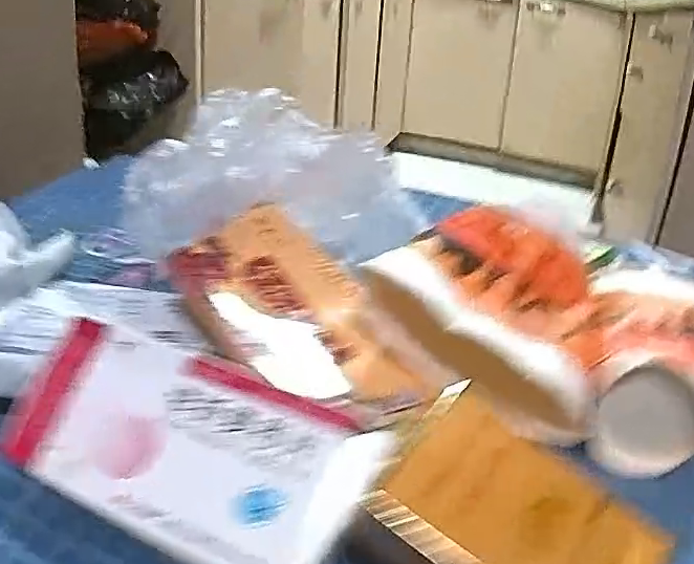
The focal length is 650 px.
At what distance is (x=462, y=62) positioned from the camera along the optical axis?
235.3 centimetres

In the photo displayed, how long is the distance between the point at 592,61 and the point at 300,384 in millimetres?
2319

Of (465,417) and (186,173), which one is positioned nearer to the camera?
(465,417)

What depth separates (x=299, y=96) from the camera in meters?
1.522

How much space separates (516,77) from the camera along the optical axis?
230.1cm

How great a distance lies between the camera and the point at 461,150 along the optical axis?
8.217ft

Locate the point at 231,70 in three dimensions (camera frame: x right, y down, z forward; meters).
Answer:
(-0.218, -0.419, 1.188)

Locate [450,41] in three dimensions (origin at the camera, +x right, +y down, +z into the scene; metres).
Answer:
(0.383, -0.947, 2.337)

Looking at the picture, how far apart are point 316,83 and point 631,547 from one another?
1.580 m

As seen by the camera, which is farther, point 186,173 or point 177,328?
point 186,173

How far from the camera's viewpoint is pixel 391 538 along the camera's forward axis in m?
0.163

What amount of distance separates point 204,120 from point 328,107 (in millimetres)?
1493

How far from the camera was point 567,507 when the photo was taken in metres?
0.167

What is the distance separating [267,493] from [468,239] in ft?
0.417

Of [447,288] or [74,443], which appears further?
[447,288]

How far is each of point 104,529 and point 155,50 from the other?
3.415 ft

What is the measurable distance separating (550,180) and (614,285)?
2259 mm

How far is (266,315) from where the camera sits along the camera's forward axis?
0.790 feet

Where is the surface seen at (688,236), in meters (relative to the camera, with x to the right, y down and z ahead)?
(0.536, -0.100, 0.922)

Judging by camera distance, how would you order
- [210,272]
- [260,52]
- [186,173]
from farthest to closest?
[260,52], [186,173], [210,272]

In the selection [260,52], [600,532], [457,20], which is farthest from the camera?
[457,20]

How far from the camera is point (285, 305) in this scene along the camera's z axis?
247mm

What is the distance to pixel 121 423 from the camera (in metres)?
0.196
